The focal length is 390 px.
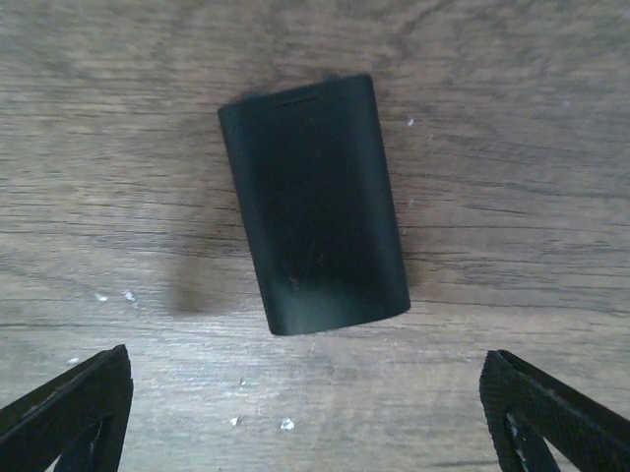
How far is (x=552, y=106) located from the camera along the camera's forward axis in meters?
0.10

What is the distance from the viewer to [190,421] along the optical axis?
0.410ft

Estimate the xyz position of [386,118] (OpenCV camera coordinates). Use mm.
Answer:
(19, -30, 98)

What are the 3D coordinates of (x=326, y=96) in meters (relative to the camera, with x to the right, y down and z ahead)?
(0.003, -0.033, 0.091)

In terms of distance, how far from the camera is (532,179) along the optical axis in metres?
0.10

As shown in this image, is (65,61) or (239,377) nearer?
(65,61)

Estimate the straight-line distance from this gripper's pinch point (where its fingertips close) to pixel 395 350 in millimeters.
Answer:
31

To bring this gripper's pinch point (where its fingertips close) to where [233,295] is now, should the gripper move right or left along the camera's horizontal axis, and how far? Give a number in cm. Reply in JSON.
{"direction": "left", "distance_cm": 2.5}

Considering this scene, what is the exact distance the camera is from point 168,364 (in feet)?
0.39

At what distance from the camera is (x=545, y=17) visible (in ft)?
0.30

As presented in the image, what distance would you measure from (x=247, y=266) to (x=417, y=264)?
48mm

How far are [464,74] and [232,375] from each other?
0.11 meters

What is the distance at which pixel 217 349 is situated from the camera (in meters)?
0.12

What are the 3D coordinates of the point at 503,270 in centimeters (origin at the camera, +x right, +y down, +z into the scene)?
(5.4, 1.0, 10.8)

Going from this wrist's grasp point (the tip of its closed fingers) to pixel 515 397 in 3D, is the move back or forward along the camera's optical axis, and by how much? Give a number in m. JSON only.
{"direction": "back", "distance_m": 0.022}

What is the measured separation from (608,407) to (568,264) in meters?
0.05

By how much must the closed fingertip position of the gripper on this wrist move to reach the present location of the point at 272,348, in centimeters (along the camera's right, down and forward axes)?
(-1.4, 0.0, 2.2)

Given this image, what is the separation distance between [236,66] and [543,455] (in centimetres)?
10.4

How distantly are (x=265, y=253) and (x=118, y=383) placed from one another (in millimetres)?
44

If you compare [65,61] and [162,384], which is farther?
[162,384]

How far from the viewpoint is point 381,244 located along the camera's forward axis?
9.7 cm

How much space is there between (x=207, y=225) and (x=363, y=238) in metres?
0.04

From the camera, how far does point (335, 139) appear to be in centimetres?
9.2

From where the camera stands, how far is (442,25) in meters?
0.09

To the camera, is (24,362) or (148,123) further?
(24,362)
